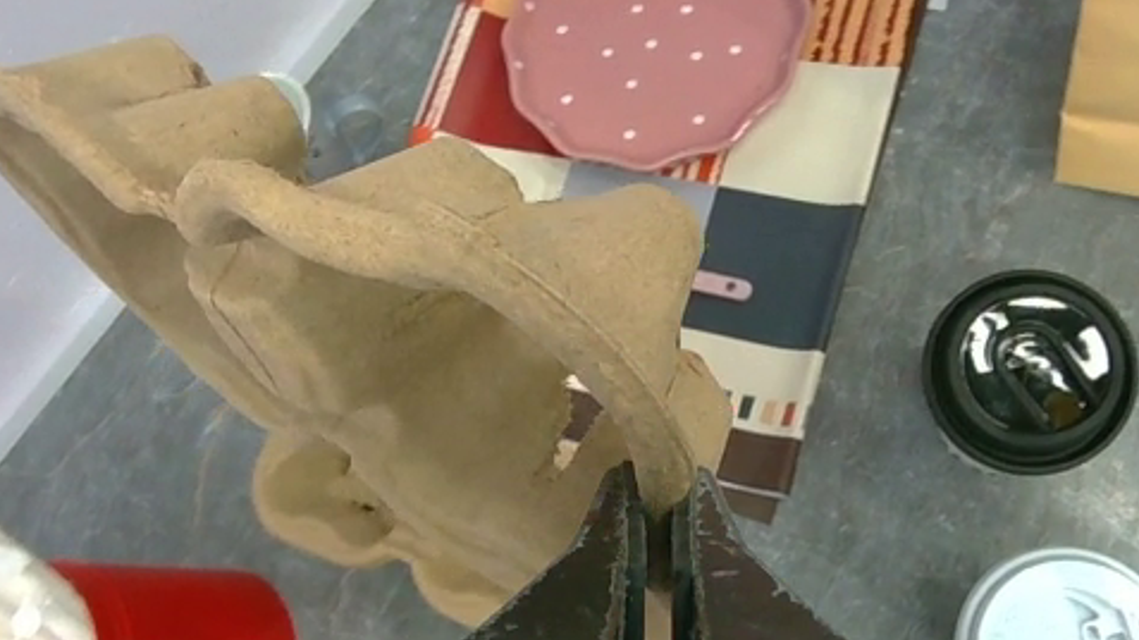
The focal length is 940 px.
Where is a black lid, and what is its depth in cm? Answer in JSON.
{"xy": [1030, 368], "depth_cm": 38.8}
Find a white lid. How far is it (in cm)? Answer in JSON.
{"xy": [1061, 612], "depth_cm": 38.7}
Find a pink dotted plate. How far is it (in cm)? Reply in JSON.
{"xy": [653, 34], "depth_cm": 60.0}
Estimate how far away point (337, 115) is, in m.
0.566
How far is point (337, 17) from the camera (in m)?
0.670
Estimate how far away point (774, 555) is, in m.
0.516
